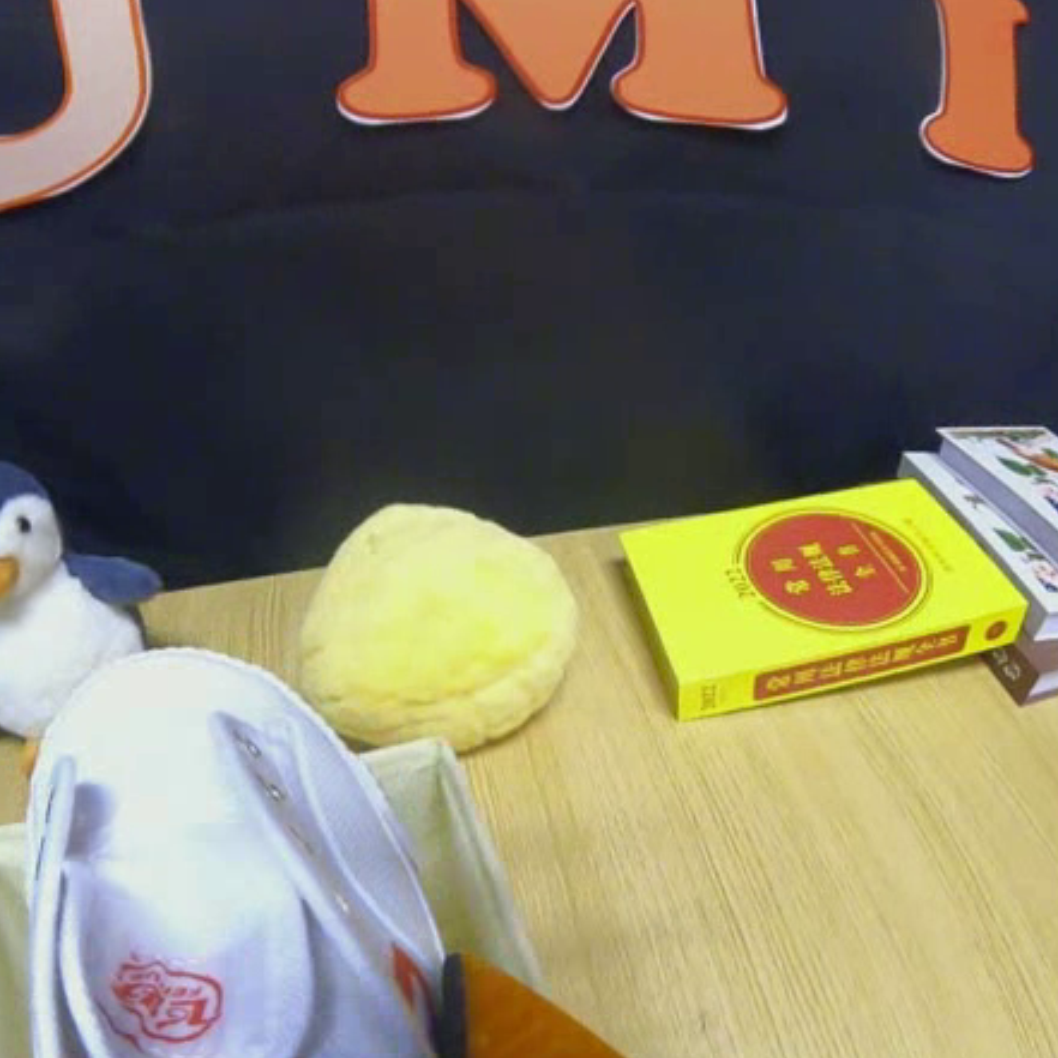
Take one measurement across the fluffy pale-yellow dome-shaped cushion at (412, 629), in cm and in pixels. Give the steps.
Real size ≈ 15.3 cm
Endpoints: (318, 584), (554, 696)
Size in the image = √((554 − 318)² + (696 − 584)²) = 261 px
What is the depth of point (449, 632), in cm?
41.1
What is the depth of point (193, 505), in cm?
71.4
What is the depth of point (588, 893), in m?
0.390
